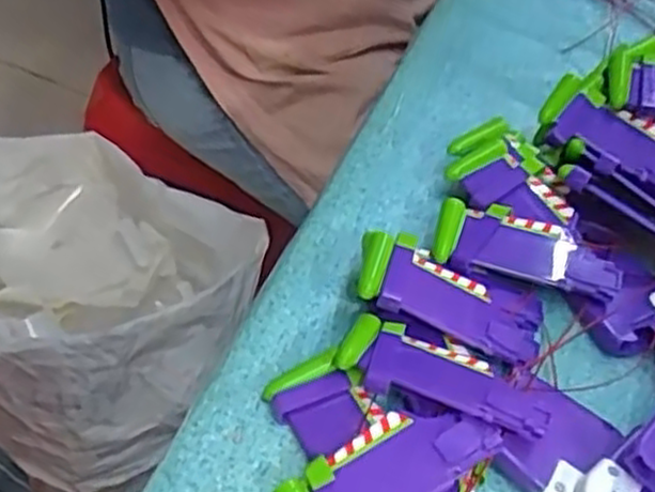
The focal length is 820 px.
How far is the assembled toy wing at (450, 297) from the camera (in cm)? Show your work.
Edges: (360, 256), (535, 335)
Real size: about 9.0 cm
Size in pixels = sqrt((535 - 360)^2 + (335 - 256)^2) = 192 px
Depth = focal length * real size / size in pixels = 820 * 9.0 / 192 = 38.4 cm
